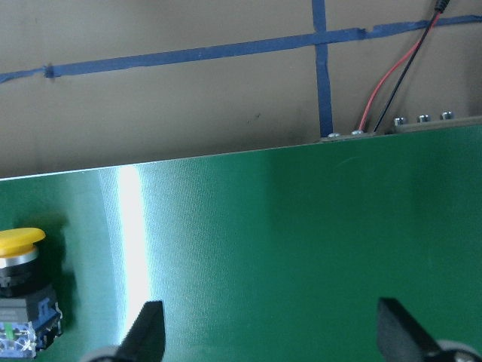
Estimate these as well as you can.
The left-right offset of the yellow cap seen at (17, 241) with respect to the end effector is 159 millimetres to the left.
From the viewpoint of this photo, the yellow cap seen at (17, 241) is 229 millimetres away.
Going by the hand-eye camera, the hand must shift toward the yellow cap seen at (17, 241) up.
